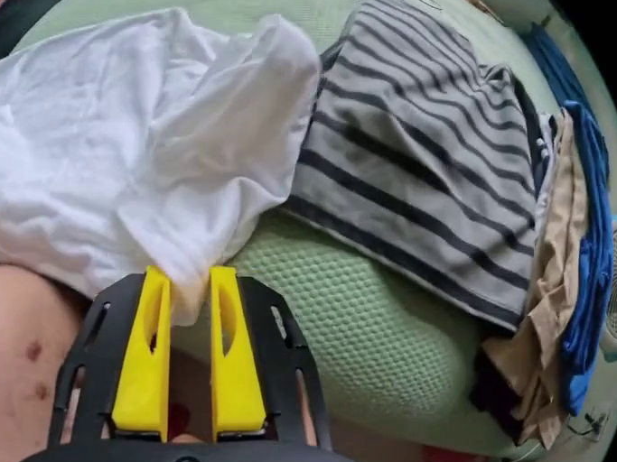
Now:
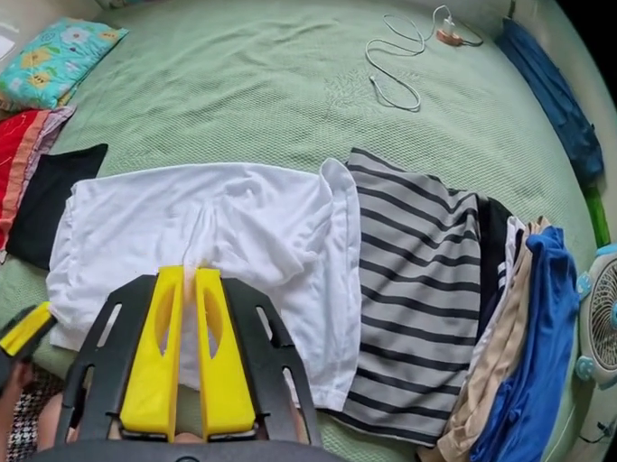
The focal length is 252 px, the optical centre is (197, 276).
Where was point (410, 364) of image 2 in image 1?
[476, 187]
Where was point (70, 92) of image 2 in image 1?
out of view
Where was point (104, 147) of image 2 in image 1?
out of view
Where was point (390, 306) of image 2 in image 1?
[440, 105]
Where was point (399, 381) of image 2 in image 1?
[466, 209]
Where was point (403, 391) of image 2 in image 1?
[474, 224]
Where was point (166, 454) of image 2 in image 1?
on the gripper
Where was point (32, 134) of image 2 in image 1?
out of view
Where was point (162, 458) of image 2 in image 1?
on the gripper
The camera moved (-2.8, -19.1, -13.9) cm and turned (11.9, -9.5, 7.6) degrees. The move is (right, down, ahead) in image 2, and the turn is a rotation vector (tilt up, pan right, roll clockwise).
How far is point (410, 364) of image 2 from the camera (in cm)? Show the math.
In image 1: (476, 187)
Lens distortion: too large to triangulate
Depth by eye ≈ 23.6 cm
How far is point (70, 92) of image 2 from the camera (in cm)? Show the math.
In image 1: out of view, so can't triangulate
Depth by eye ≈ 68.2 cm
